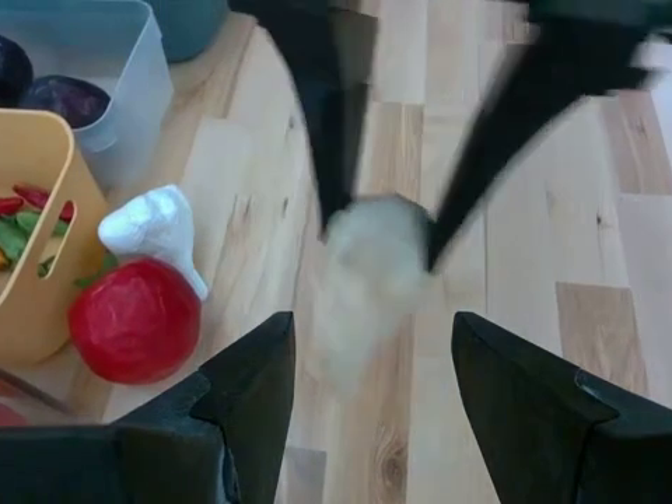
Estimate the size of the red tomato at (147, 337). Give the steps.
Real size ≈ 6.1 cm
Opposite edges: (103, 277), (173, 371)
Size in pixels = sqrt((173 - 103)^2 + (371 - 277)^2) = 117 px
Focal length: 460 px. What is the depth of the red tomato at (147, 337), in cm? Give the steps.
Depth = focal length * real size / size in pixels = 460 * 6.1 / 117 = 24.0 cm
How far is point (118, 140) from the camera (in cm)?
30.0
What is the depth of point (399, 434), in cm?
25.1
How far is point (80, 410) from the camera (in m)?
0.263
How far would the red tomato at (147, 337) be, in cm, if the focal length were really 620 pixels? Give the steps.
Depth = focal length * real size / size in pixels = 620 * 6.1 / 117 = 32.3 cm
